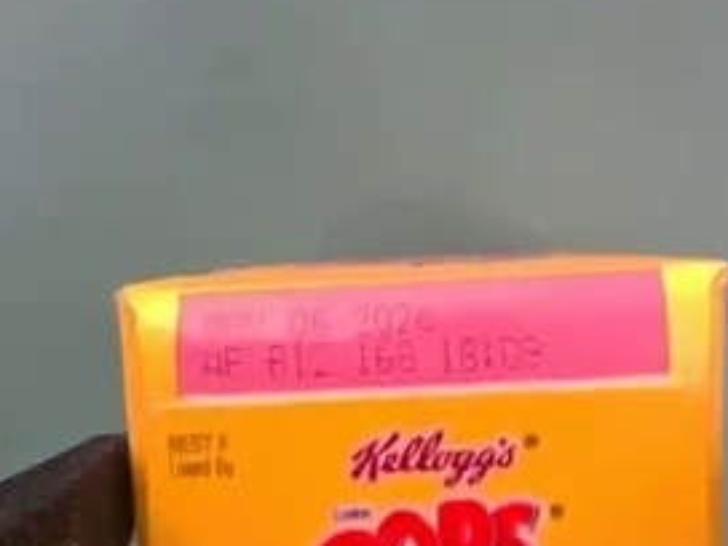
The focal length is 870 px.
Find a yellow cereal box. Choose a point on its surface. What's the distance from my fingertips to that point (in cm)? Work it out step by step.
Where the fingertips would meet: at (467, 474), depth ≈ 11.0 cm
Yellow cereal box: at (424, 429), depth ≈ 9.6 cm
Forward = object depth - fingertip depth = 9.6 - 11.0 = -1.4 cm
Right of the fingertips ≈ -0.6 cm
Down from the fingertips ≈ -0.7 cm
Total distance = sqrt(forward^2 + right^2 + down^2) = sqrt((-1.4)^2 + (-0.6)^2 + (-0.7)^2) = 1.7 cm
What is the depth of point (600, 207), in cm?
22.3
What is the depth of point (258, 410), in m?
0.097
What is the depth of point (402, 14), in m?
0.221
